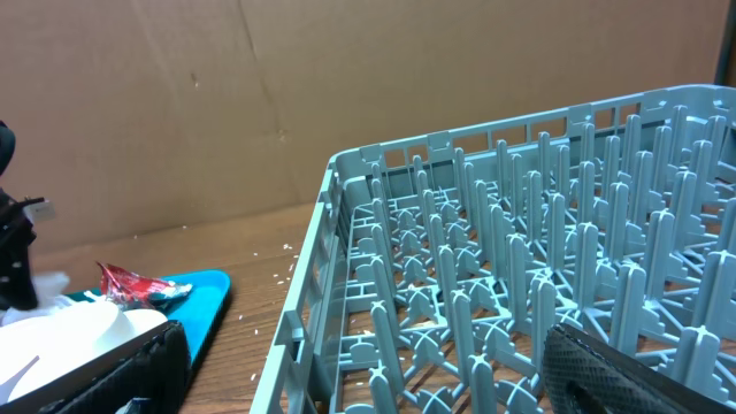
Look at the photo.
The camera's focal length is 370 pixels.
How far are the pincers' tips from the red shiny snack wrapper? 17.4 inches
